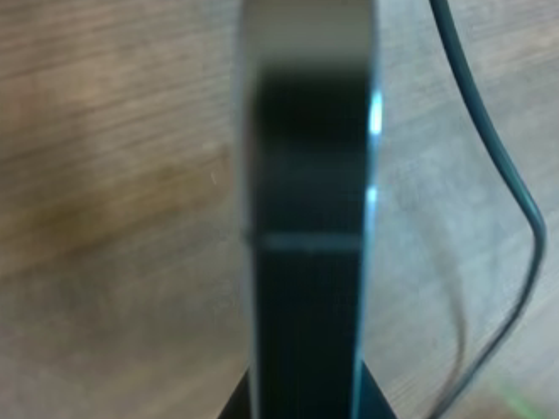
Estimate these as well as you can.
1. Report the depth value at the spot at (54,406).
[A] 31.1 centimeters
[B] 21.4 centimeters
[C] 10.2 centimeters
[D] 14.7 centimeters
[D]
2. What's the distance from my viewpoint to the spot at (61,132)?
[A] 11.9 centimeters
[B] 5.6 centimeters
[A]
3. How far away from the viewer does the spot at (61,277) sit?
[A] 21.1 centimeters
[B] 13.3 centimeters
[B]
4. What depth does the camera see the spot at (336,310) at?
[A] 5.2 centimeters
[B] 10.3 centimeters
[A]
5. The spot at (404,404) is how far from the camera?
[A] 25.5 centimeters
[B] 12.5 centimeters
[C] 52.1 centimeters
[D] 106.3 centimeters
[A]
